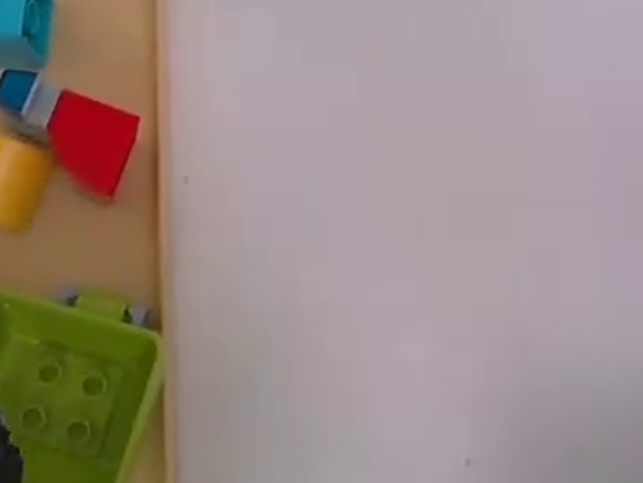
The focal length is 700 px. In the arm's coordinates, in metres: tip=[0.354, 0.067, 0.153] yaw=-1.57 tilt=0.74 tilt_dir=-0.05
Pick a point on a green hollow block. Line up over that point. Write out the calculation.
Green hollow block: at (70, 374)
Where the gripper would land: (327, 413)
Offset right in the image: about -0.091 m
Offset up in the image: about 0.015 m
Image right, in the arm's axes = (cos(yaw), sin(yaw)) = (cos(-1.57), sin(-1.57)) = (0.001, -1.000)
Image up, in the arm's axes = (-sin(yaw), cos(yaw)) = (1.000, 0.001)
Move = offset right * image right + offset up * image up = -0.091 * (0.001, -1.000) + 0.015 * (1.000, 0.001) = (0.015, 0.091) m
New position = tip + move = (0.354, 0.067) + (0.015, 0.091) = (0.369, 0.158) m
Distance to move = sqrt(0.015^2 + 0.091^2) = 0.092 m
Already lined up (within 0.02 m)? 0.092 >= 0.02, so no
